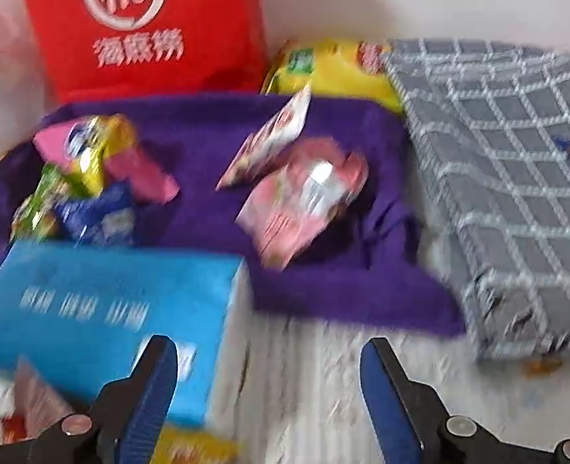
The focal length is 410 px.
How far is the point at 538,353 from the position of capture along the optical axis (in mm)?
188

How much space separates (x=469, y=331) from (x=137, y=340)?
7.41 inches

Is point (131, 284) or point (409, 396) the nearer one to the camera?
point (409, 396)

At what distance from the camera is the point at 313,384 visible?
21.6 centimetres

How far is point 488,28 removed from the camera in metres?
0.42

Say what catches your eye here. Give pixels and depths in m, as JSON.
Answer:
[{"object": "grey checked cloth", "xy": [548, 188], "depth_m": 0.285}, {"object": "pink-yellow packet", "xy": [91, 144], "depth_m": 0.286}, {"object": "yellow chip bag", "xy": [328, 67], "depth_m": 0.383}, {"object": "blue box", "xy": [107, 308], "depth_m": 0.183}, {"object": "purple cloth", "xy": [194, 154], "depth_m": 0.359}]

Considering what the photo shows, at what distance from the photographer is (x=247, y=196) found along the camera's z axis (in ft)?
1.04

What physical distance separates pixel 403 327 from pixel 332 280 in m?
0.06

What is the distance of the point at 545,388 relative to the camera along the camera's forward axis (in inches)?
7.87

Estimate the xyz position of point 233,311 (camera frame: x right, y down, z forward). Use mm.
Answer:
(-24, 38, 192)

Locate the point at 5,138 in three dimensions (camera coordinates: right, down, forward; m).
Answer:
(-0.321, -0.110, 0.387)

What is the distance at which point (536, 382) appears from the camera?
0.20 meters

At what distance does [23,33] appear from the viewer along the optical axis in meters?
0.36

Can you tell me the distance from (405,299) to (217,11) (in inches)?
10.88

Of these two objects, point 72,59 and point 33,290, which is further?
point 72,59

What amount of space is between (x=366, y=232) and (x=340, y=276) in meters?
0.05

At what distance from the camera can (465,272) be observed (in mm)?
242

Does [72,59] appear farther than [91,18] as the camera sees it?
Yes
